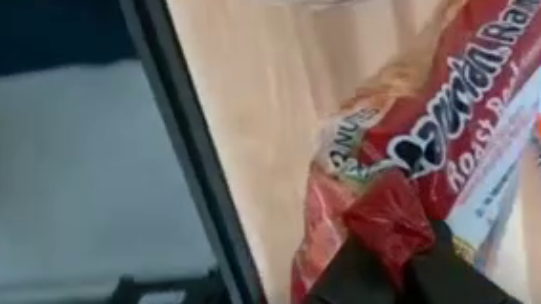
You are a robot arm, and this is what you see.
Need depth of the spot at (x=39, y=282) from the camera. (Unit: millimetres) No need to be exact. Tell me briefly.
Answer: The spot at (x=39, y=282) sits 1565 millimeters from the camera.
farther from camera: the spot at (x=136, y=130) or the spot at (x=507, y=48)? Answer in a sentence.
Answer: Comparing the spot at (x=507, y=48) and the spot at (x=136, y=130), the more distant object is the spot at (x=136, y=130).
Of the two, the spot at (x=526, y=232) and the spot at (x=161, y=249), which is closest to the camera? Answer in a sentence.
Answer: Between the spot at (x=526, y=232) and the spot at (x=161, y=249), the one closer to the camera is the spot at (x=526, y=232).
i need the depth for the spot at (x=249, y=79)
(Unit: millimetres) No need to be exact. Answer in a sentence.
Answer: Seen from the camera, the spot at (x=249, y=79) lies at a depth of 271 millimeters.
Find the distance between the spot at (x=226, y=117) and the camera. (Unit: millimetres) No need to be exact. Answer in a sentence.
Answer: Relative to the camera, the spot at (x=226, y=117) sits at a depth of 283 millimeters.
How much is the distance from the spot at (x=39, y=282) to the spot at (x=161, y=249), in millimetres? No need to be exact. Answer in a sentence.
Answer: The distance from the spot at (x=39, y=282) to the spot at (x=161, y=249) is 372 millimeters.
